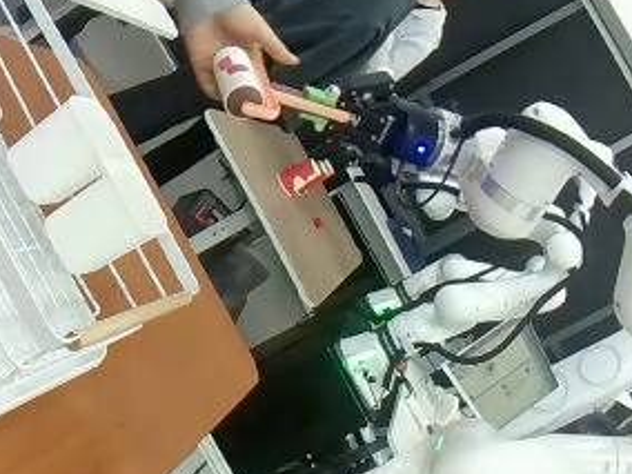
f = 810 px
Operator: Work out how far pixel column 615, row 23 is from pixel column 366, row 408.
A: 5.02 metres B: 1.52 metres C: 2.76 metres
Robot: C
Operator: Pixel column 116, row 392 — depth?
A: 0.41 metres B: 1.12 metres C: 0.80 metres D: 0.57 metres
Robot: C
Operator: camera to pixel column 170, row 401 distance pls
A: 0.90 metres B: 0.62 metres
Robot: A
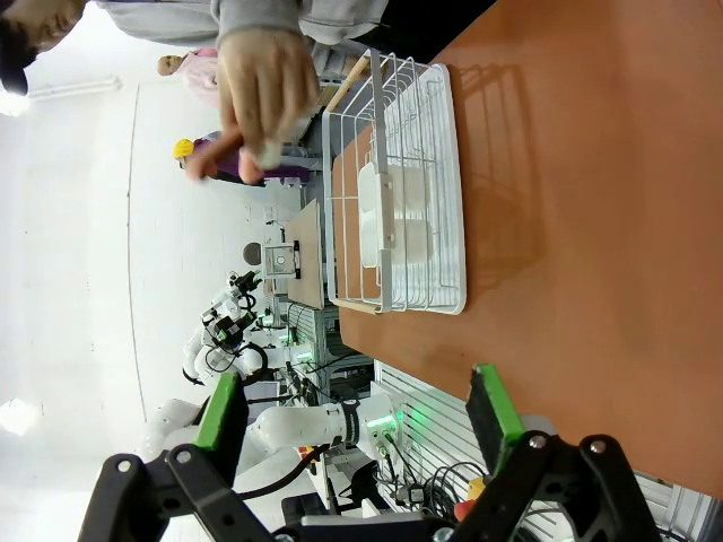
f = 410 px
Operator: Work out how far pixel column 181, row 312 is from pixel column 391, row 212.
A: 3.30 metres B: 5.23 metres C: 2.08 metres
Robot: B
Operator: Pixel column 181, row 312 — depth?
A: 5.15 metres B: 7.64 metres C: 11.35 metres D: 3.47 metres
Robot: A
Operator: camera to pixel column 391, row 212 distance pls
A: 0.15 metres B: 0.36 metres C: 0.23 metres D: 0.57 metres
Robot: D
